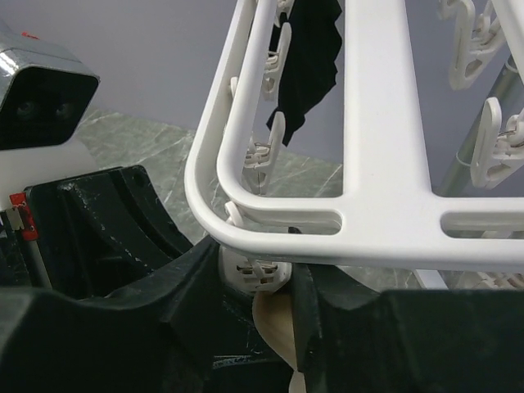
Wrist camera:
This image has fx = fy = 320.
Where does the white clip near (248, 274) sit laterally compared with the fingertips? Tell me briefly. Looks like 0.2 cm to the left.
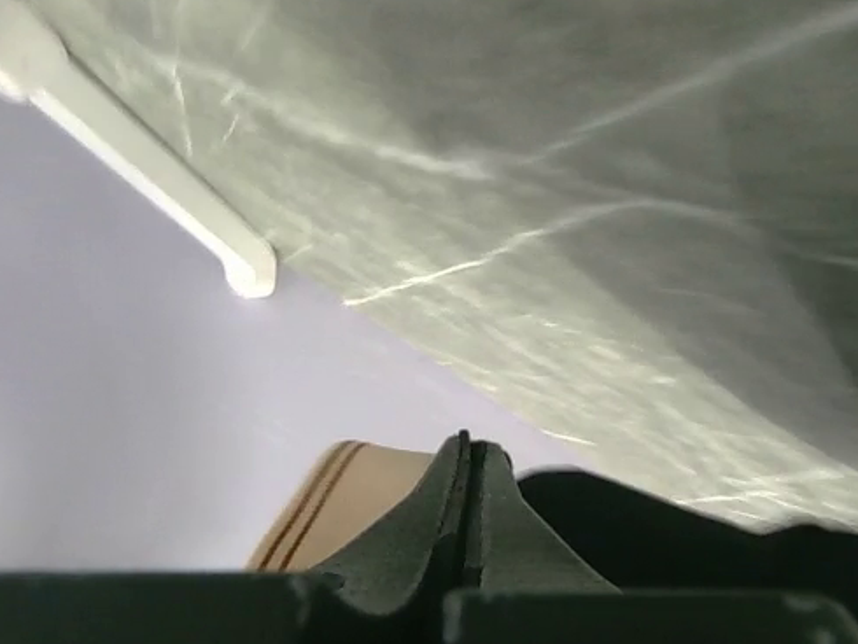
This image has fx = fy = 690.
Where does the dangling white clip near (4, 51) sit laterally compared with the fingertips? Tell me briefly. Looks like 18.9 cm to the left.
